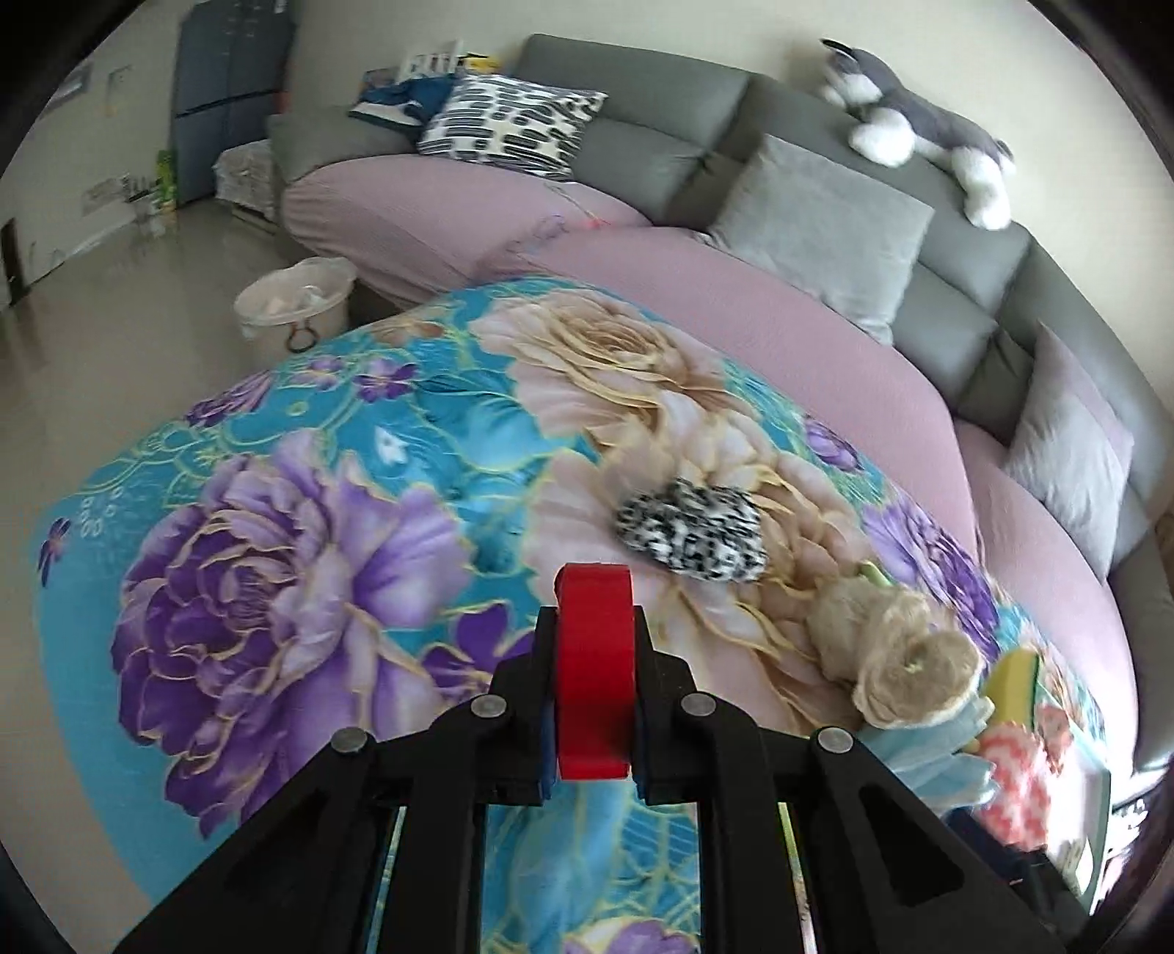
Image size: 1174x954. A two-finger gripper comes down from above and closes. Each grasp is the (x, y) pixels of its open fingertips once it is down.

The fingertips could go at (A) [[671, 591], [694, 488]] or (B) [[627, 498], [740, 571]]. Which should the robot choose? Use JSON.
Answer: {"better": "A", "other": "slips"}

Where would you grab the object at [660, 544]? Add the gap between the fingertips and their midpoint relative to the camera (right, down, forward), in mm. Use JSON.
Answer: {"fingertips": [[697, 613], [699, 483]], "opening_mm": 87, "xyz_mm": [61, 20, 237]}

